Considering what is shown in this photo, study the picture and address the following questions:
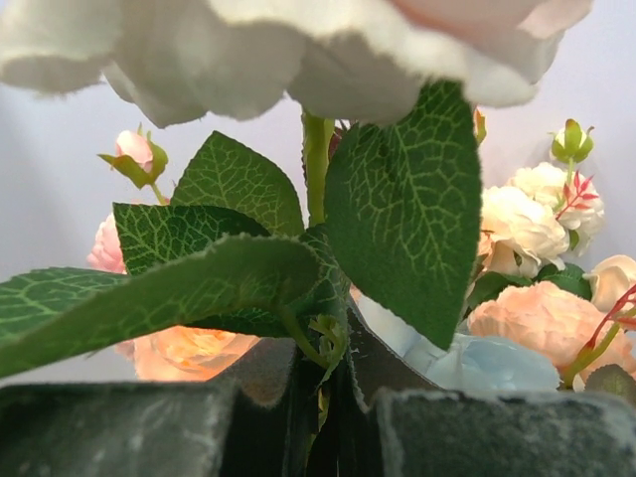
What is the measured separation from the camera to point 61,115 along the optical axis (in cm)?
47.0

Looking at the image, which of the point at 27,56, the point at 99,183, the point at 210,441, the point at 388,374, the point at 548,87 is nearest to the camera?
the point at 210,441

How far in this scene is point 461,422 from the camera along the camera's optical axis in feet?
0.102

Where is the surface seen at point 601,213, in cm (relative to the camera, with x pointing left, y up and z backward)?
(-20.7, 1.8, -30.1)

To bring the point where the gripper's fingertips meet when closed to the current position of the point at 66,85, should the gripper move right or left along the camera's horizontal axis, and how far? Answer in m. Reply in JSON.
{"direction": "left", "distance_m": 0.039}

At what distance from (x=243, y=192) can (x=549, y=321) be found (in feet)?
0.479

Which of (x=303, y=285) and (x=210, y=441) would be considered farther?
(x=303, y=285)

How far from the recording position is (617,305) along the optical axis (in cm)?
16.7

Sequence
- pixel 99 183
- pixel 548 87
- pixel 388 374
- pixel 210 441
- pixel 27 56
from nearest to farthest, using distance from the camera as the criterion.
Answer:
pixel 210 441, pixel 27 56, pixel 388 374, pixel 548 87, pixel 99 183

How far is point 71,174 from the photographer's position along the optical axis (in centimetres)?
48.9

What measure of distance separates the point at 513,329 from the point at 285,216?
128mm

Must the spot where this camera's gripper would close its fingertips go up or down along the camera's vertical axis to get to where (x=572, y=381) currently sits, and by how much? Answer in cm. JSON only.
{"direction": "down", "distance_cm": 3.9}

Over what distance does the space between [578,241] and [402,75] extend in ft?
1.020

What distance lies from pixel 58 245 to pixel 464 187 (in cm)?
56.9

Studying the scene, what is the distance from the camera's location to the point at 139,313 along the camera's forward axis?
0.062 metres

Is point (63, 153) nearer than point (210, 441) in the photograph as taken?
No

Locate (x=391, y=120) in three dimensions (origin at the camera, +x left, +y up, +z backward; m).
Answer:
(-0.012, 0.019, -0.071)

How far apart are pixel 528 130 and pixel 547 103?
0.076 feet

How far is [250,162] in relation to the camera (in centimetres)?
11.3

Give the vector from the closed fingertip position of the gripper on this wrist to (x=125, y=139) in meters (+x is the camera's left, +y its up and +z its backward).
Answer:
(0.110, 0.076, -0.094)

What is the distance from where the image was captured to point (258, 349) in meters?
0.092

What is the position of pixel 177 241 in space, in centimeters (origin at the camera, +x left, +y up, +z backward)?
(3.0, -0.1, -9.5)

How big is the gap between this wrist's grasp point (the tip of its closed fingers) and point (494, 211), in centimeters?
16.9

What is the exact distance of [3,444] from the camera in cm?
3.2

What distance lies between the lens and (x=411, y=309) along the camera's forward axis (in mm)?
74

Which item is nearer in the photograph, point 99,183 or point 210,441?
point 210,441

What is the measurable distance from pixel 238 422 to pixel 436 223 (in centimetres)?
4.6
